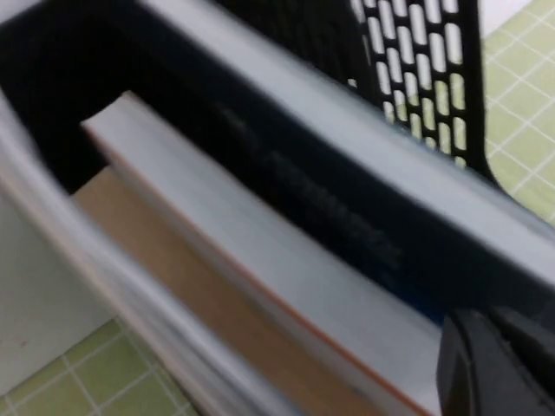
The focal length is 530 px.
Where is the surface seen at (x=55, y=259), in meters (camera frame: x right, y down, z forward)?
(-0.152, 0.031, 0.362)

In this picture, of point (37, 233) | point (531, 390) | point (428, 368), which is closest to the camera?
point (531, 390)

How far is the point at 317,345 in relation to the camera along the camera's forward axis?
0.539 feet

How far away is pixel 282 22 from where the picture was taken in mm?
314

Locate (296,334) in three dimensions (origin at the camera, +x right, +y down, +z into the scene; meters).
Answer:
(0.006, 0.039, 0.172)

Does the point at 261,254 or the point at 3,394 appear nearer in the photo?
the point at 261,254

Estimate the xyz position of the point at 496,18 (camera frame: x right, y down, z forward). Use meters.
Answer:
(0.273, -0.245, 0.668)

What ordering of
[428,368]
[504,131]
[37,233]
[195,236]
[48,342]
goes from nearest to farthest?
[428,368]
[195,236]
[37,233]
[48,342]
[504,131]

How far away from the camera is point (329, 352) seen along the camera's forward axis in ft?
0.529

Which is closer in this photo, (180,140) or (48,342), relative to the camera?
(180,140)

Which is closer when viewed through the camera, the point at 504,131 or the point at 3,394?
the point at 3,394

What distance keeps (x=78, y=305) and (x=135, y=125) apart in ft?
0.849

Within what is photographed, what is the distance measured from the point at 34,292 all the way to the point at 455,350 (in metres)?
0.338

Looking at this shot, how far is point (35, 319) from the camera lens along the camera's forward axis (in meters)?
0.391

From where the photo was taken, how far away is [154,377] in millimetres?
439

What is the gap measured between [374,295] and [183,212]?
70 mm

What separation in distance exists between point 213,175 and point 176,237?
0.030 meters

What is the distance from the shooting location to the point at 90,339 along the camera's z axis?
0.458 m

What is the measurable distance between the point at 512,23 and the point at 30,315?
0.667 meters

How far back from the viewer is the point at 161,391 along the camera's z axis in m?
0.432

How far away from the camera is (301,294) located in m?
0.163

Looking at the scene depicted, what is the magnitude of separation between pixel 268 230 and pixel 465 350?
0.301 feet

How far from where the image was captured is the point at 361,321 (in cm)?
15.8
